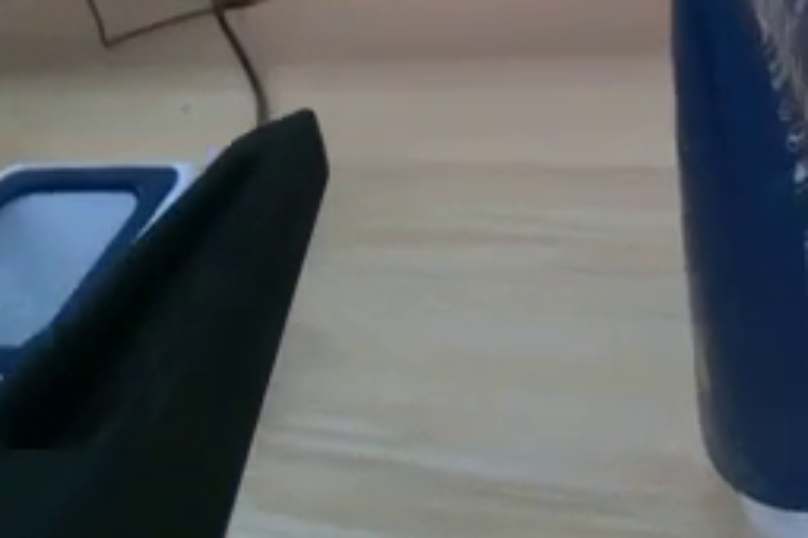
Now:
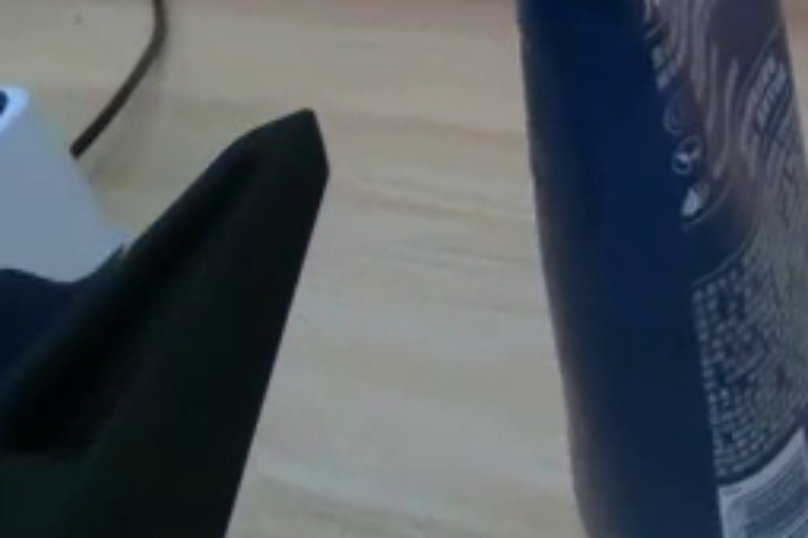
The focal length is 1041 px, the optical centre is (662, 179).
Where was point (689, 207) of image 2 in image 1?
[798, 176]
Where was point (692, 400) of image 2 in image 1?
[804, 334]
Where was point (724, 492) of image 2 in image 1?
out of view
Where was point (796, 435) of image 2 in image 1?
out of view
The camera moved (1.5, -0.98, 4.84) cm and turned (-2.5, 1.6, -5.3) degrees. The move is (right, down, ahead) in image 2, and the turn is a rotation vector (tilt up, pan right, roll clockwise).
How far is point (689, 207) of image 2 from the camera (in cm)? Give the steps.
In image 1: (798, 176)
Lens distortion: small
Corrected for the turn = (798, 176) rotated by (2.5, -1.6, 5.3) degrees = (770, 142)
Shift in x = 770 - 689 = 81 px
Pixels from centre = 770 - 662 = 108 px
Depth = (focal length * move right - pixels from centre * move ahead) / shift = (1041 * 1.5 - 108 * 4.84) / 81 = (1561.5 - 522.72) / 81 = 1038.78 / 81 = 12.8 cm
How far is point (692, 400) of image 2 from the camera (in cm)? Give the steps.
In image 1: (804, 334)
Lens distortion: small
Corrected for the turn = (804, 334) rotated by (2.5, -1.6, 5.3) degrees = (761, 298)
Shift in y = 298 - 400 = -102 px
Pixels from centre = 298 - 179 = 119 px
Depth = (focal length * move down - pixels from centre * move ahead) / shift = (1041 * (-0.98) - 119 * 4.84) / (-102) = (-1020.18 - 575.96) / (-102) = -1596.14 / (-102) = 15.6 cm
